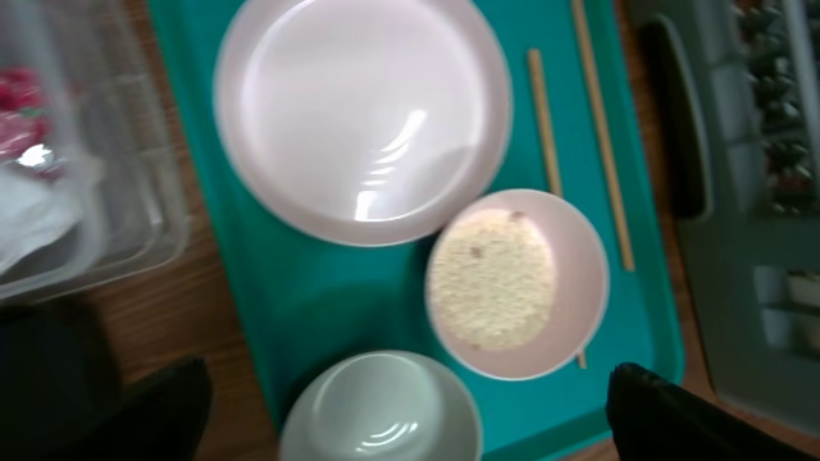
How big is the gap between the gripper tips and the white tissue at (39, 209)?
Approx. 25.9cm.
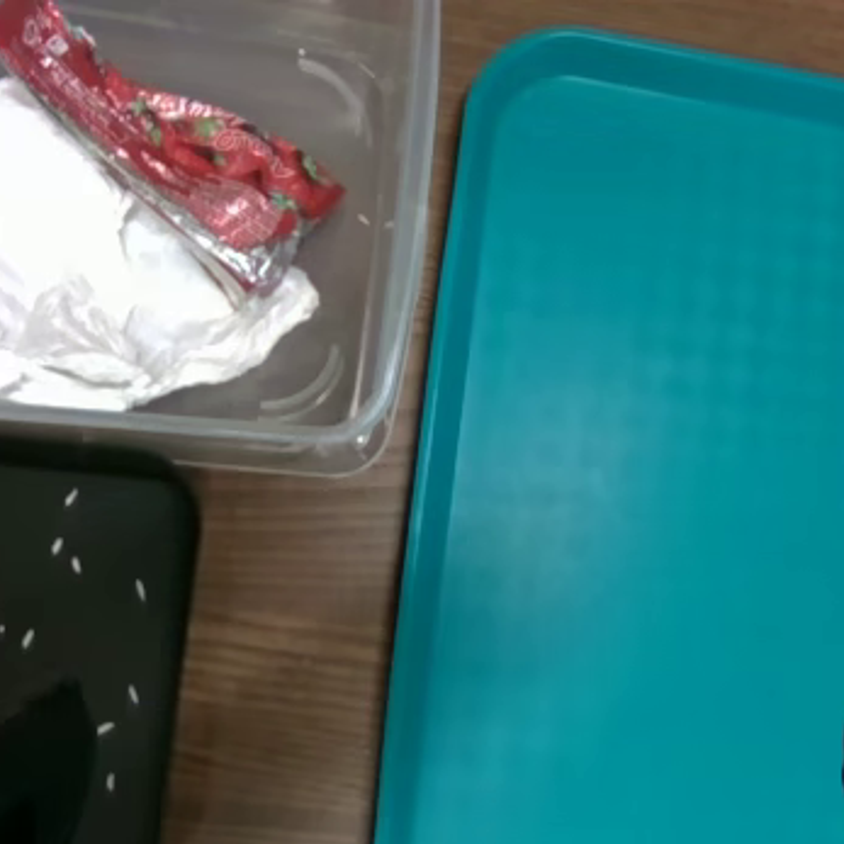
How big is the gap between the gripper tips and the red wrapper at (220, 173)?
Approx. 24.8cm.
